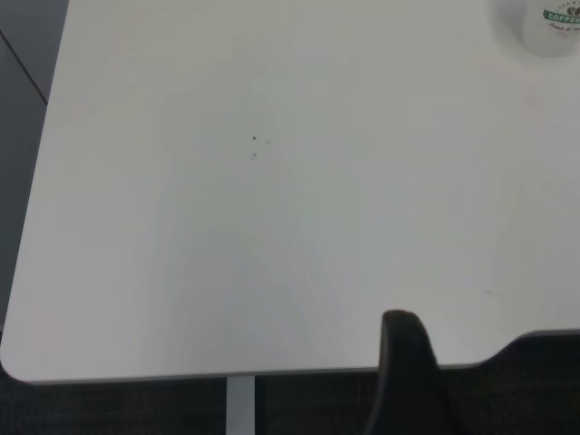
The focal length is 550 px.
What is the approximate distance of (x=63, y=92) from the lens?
598mm

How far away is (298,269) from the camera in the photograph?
50.5cm

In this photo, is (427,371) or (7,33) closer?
(427,371)

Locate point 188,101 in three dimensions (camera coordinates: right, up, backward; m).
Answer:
(-0.113, 0.129, -0.588)

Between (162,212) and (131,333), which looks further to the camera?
(162,212)

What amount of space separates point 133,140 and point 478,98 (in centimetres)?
35.7

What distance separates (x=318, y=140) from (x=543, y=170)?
21.9cm

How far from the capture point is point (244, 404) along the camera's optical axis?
1232 millimetres

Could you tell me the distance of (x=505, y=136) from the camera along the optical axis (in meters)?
0.559

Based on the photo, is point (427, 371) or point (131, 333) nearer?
point (427, 371)

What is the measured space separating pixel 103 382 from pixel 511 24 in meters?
0.556

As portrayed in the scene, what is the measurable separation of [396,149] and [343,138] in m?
0.054

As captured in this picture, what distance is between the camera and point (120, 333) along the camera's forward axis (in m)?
0.484

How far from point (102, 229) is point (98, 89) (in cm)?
16.8

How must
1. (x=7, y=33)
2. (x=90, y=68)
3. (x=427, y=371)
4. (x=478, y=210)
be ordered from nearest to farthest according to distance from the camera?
(x=427, y=371) → (x=478, y=210) → (x=90, y=68) → (x=7, y=33)

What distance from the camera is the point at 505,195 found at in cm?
53.1

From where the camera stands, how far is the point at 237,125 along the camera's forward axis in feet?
1.883

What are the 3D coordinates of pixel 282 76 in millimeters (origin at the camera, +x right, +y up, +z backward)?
(-15, 159, -599)

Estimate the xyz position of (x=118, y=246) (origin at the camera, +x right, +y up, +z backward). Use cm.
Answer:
(-16.6, -2.1, -52.0)

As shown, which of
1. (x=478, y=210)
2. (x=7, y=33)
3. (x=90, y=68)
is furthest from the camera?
(x=7, y=33)

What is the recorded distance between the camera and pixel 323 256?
1.670ft

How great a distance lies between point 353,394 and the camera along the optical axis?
4.071 ft

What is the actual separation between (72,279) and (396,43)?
41.4 centimetres
